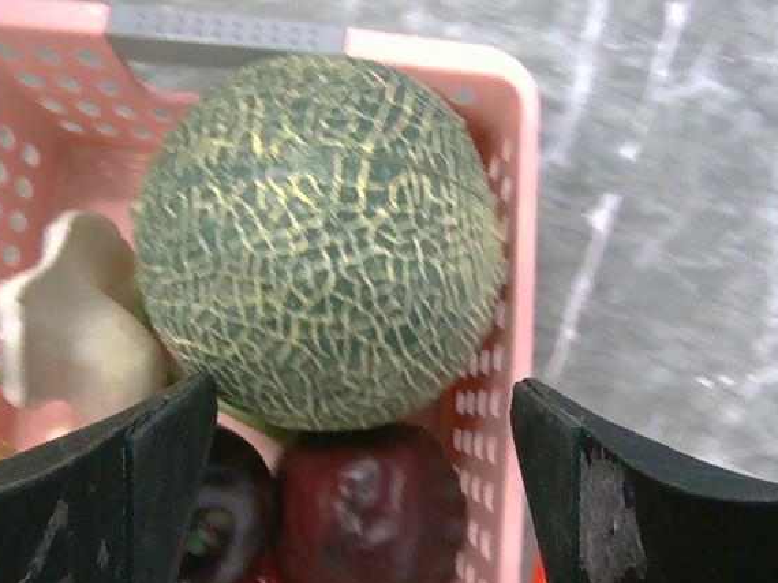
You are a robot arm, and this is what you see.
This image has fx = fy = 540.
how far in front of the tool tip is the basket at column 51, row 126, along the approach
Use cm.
12.7 cm.
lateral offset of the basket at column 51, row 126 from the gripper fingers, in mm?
Left 140 mm.
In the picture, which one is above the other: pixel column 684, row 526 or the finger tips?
The finger tips.
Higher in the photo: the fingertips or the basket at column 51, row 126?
The basket at column 51, row 126.
